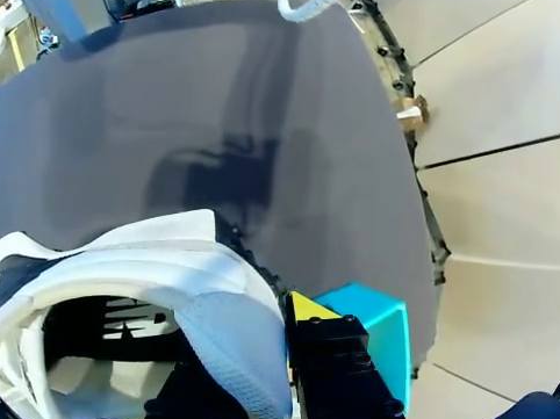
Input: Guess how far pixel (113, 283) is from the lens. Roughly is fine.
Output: About 7 cm.
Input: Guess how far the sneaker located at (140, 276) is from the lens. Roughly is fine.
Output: About 7 cm.
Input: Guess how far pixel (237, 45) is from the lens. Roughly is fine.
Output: About 39 cm.
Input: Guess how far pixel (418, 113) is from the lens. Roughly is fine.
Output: About 118 cm.
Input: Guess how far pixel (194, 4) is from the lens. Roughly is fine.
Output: About 37 cm.
